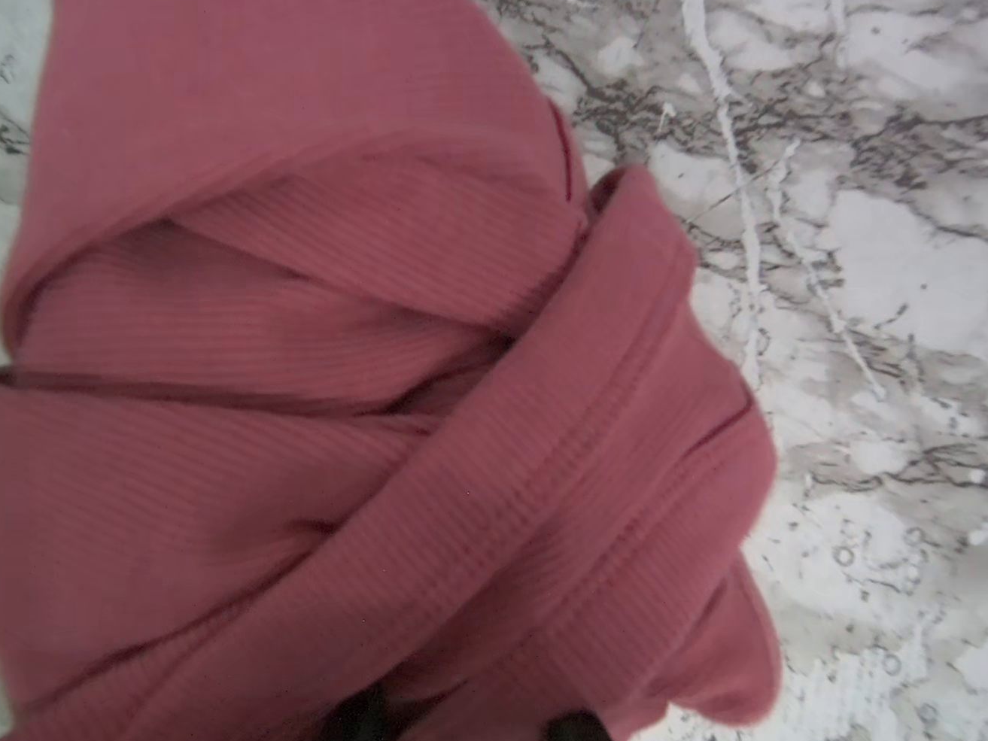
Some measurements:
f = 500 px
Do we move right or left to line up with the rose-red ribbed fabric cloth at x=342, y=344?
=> Left.
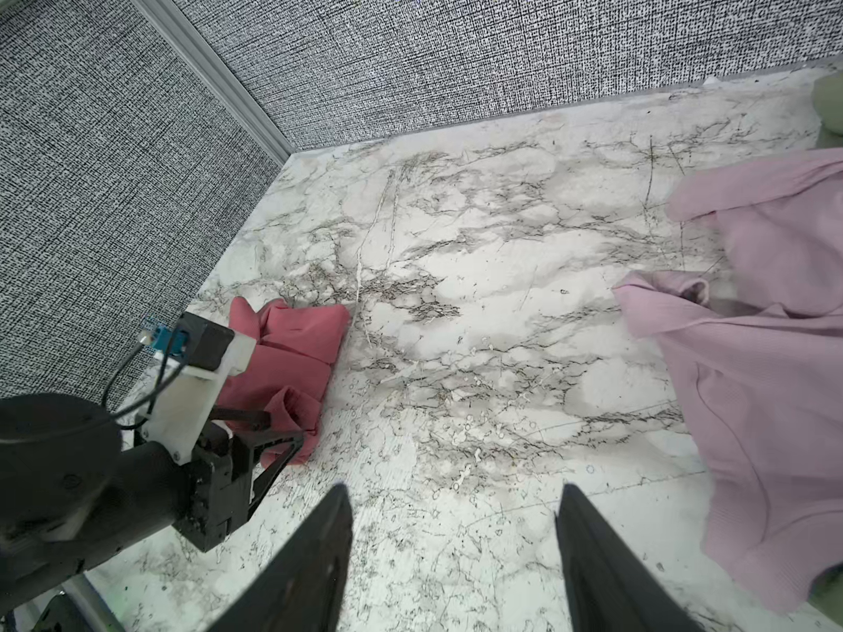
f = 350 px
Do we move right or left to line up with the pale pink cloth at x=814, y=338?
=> Right.
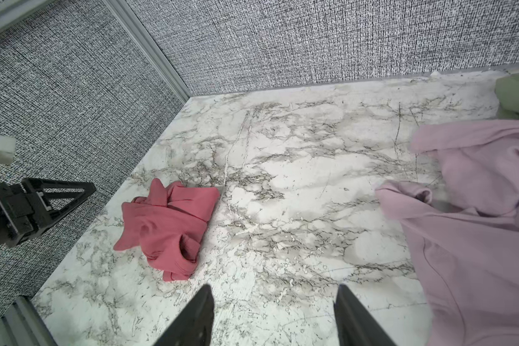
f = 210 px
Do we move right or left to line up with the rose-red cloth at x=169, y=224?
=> Left.
